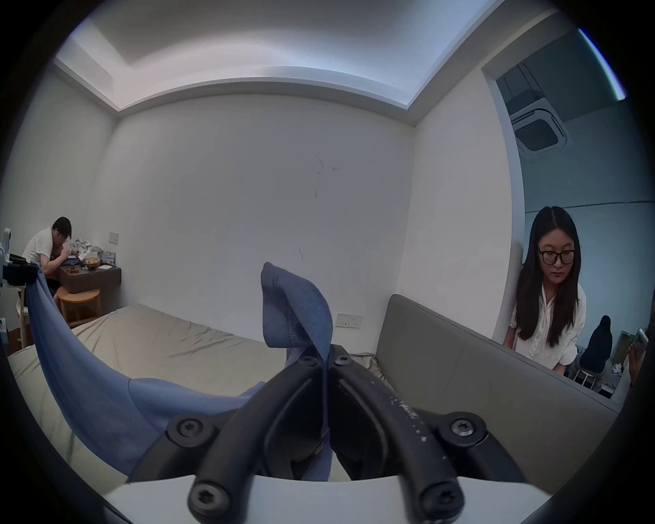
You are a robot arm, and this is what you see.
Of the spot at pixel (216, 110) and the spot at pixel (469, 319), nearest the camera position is the spot at pixel (469, 319).
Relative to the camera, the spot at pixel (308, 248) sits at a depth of 1224 mm.
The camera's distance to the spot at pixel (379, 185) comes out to 1249 mm.
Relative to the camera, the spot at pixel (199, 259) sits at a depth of 1144 mm.
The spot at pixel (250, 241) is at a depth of 1179 mm.
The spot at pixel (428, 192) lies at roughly 1050 mm from the camera.
